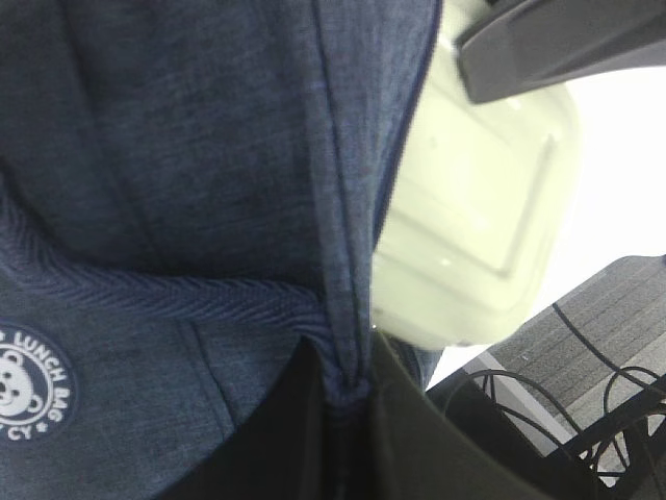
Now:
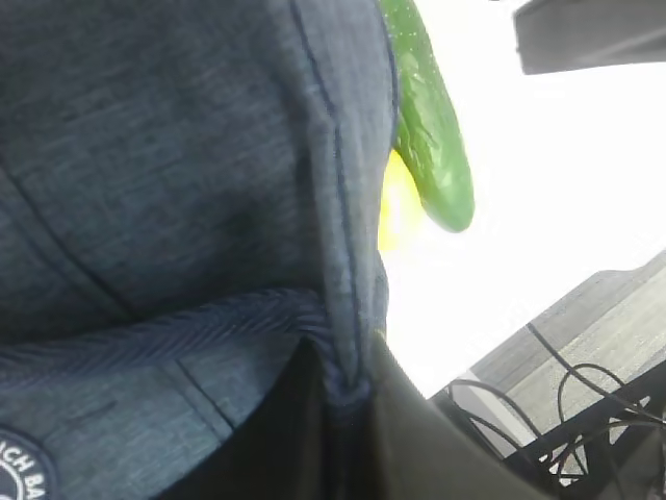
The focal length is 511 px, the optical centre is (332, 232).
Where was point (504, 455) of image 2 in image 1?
[546, 454]
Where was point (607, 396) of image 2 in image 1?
[646, 388]
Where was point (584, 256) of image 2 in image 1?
[604, 242]
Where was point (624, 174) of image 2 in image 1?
[642, 164]
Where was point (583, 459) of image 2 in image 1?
[624, 453]
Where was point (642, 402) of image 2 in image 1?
out of view
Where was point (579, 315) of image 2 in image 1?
[639, 331]
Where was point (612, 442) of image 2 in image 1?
[650, 433]
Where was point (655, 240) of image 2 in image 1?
out of view
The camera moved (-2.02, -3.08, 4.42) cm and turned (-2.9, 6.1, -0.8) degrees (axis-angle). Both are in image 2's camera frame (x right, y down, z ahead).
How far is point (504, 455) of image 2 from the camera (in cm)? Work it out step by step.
In image 1: (546, 454)
Lens distortion: small
With the camera's turn undone = (546, 454) rotated by (2.9, -6.1, 0.8) degrees = (478, 419)
Parallax in y = 419 - 455 = -36 px
Pixels from centre = 419 - 232 = 187 px
Depth = (focal length * move down - pixels from centre * move ahead) / parallax = (511 * (-3.08) - 187 * 4.42) / (-36) = (-1573.88 - 826.54) / (-36) = -2400.42 / (-36) = 66.7 cm
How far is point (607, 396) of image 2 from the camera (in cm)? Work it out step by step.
In image 1: (646, 388)
Lens distortion: small
With the camera's turn undone = (646, 388) rotated by (2.9, -6.1, 0.8) degrees = (570, 356)
Parallax in y = 356 - 396 = -40 px
Pixels from centre = 356 - 232 = 124 px
Depth = (focal length * move down - pixels from centre * move ahead) / parallax = (511 * (-3.08) - 124 * 4.42) / (-40) = (-1573.88 - 548.08) / (-40) = -2121.96 / (-40) = 53.0 cm
